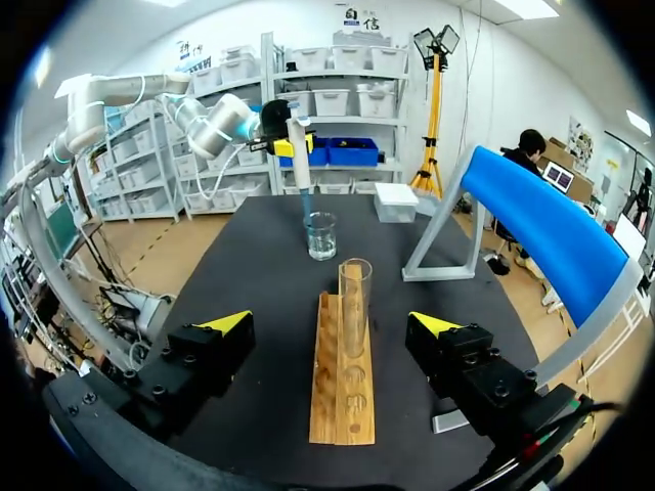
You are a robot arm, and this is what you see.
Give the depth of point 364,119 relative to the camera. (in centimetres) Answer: I'd estimate 155.5 centimetres.
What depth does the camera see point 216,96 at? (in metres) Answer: 1.731 metres.
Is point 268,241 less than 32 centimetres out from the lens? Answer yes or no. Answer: No.
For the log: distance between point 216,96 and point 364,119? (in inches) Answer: About 64.7 inches apart.
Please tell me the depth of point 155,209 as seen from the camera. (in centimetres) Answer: Roughly 214.3 centimetres from the viewpoint.
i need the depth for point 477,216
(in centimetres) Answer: I'd estimate 31.1 centimetres.
